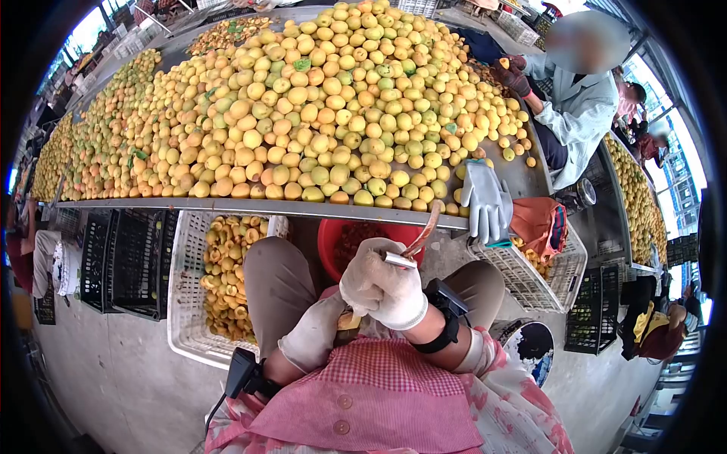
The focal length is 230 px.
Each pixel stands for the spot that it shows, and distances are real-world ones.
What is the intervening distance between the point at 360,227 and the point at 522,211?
0.578m

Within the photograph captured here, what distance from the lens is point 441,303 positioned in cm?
29.4

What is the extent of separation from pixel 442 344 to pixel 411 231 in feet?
1.457

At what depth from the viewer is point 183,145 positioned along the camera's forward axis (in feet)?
1.402

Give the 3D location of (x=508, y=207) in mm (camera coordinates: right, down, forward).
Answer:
(340, -79, 463)

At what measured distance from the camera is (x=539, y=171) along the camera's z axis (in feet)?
1.853

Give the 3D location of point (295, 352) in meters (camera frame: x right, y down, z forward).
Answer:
(-0.083, 0.139, 0.259)

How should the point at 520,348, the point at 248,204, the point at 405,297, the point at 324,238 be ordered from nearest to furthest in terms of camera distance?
1. the point at 405,297
2. the point at 248,204
3. the point at 324,238
4. the point at 520,348

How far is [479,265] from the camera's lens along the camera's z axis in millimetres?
497

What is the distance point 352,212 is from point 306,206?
0.090 metres

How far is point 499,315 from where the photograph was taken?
2.930 ft

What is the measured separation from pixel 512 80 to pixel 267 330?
3.135ft

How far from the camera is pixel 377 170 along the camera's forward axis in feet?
1.502

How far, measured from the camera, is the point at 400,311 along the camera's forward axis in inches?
8.76

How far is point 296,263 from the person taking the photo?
476 millimetres

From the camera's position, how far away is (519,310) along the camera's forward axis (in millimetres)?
907

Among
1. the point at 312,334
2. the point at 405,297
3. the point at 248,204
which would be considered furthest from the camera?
the point at 248,204

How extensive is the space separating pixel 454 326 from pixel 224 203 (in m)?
0.471

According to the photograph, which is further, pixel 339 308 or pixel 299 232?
pixel 299 232

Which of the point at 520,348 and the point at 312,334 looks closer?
the point at 312,334

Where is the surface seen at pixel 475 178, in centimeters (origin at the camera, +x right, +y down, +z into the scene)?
(26.3, -14.6, 48.3)

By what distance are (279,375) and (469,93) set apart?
750mm

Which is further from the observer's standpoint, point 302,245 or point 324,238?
point 302,245
